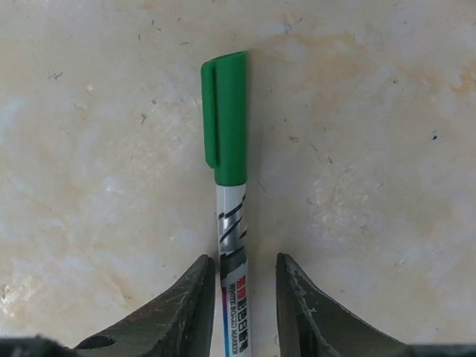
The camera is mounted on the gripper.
* **fingertips to the green cap at (225, 72):** 6.7 cm
